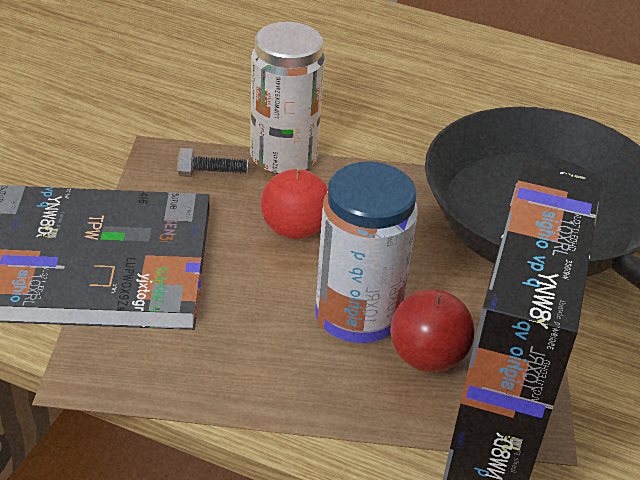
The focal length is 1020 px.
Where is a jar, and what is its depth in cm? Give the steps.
Location: (364, 250)
Edge pixels: (349, 341), (377, 162)
Apparent span = sqrt((377 - 349)^2 + (341 - 162)^2) = 181 px
True span ≈ 15.5 cm
Depth = focal length * true span / apparent span = 1020 * 15.5 / 181 = 87.3 cm
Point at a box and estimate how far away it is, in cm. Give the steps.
Location: (525, 326)
Edge pixels: (480, 320), (573, 342)
Apparent span = sqrt((573 - 480)^2 + (342 - 320)^2) = 96 px
True span ≈ 5.7 cm
Depth = focal length * true span / apparent span = 1020 * 5.7 / 96 = 60.6 cm
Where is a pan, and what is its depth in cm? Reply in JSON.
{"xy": [547, 139], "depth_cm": 108.5}
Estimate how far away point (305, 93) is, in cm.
97.8
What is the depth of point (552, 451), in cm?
80.3
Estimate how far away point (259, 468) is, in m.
0.788
